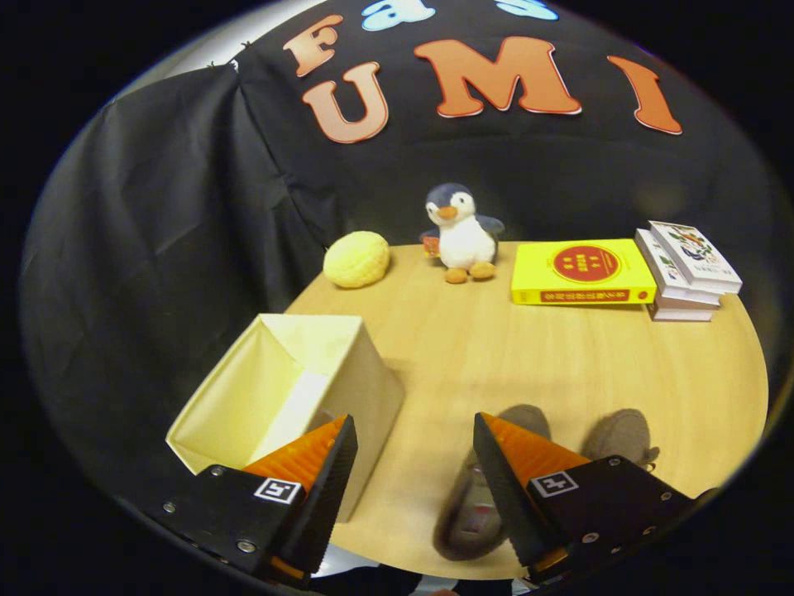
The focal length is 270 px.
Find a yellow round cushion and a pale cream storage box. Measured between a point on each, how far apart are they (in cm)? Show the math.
Yellow round cushion: at (356, 259), depth: about 59.6 cm
Pale cream storage box: at (260, 389), depth: about 36.4 cm
Offset in the image plane: about 29.6 cm
Depth offset = 59.6 - 36.4 = 23.2 cm
Straight-line distance = sqrt(offset in the image plane^2 + depth offset^2) = sqrt(29.6^2 + 23.2^2) = 37.6 cm
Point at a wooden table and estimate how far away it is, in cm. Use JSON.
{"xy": [533, 356], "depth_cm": 36.6}
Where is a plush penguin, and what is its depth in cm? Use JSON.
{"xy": [461, 233], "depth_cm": 51.8}
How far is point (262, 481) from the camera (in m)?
0.063
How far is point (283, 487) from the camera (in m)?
0.063
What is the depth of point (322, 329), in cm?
30.8
